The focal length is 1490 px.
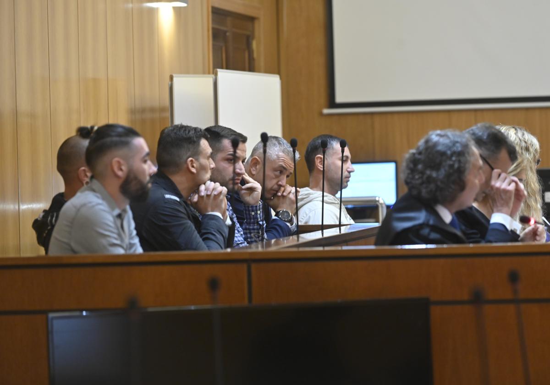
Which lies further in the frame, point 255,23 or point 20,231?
point 255,23

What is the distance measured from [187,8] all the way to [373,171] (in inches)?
102

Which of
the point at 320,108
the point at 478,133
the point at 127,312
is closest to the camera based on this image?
the point at 127,312

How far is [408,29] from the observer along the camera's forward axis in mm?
15031

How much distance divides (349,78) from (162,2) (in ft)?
11.0

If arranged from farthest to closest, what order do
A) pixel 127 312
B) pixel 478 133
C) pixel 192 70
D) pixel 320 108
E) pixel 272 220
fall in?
1. pixel 320 108
2. pixel 192 70
3. pixel 272 220
4. pixel 478 133
5. pixel 127 312

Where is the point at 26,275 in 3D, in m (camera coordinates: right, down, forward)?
(-0.73, 0.24, 4.41)

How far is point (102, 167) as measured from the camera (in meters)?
4.69

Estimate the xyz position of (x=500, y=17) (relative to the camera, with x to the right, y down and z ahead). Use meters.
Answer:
(2.23, -1.73, 14.79)

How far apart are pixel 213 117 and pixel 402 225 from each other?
291 inches

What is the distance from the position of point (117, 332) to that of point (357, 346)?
61 cm

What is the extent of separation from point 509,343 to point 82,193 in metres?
1.42

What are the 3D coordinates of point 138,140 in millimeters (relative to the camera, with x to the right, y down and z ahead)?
(-435, -166, 4766)

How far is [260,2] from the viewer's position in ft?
49.5

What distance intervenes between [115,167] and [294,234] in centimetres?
333

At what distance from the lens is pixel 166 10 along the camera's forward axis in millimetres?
12437

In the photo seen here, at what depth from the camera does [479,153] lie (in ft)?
18.2

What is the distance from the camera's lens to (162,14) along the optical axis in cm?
1235

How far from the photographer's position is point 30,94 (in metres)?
8.56

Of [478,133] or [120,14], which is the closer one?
[478,133]

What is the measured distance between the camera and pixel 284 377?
147 inches

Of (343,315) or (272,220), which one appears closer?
(343,315)

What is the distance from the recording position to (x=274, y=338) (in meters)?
3.71
